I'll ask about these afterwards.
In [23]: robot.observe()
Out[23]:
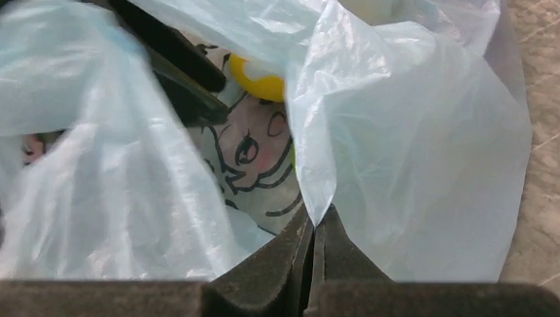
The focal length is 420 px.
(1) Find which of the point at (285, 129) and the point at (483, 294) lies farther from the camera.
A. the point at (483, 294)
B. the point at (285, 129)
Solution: B. the point at (285, 129)
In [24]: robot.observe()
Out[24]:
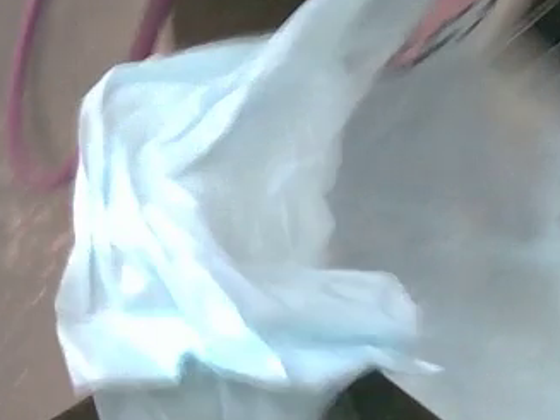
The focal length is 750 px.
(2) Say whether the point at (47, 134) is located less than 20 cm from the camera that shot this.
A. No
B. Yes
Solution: A. No
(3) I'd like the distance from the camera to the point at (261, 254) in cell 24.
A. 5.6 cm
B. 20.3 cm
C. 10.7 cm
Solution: C. 10.7 cm
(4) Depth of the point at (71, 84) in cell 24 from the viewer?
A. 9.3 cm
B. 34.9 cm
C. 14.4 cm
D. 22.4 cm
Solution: B. 34.9 cm
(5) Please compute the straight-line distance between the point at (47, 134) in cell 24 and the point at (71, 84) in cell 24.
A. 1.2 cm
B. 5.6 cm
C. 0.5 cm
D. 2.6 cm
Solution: D. 2.6 cm
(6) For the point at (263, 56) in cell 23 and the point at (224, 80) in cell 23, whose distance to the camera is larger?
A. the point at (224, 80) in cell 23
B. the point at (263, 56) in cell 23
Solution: A. the point at (224, 80) in cell 23
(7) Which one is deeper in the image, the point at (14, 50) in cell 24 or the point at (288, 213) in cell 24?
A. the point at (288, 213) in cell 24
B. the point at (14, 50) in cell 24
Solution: B. the point at (14, 50) in cell 24
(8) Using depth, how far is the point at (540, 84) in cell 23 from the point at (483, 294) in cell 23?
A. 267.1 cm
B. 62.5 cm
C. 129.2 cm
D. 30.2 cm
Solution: D. 30.2 cm
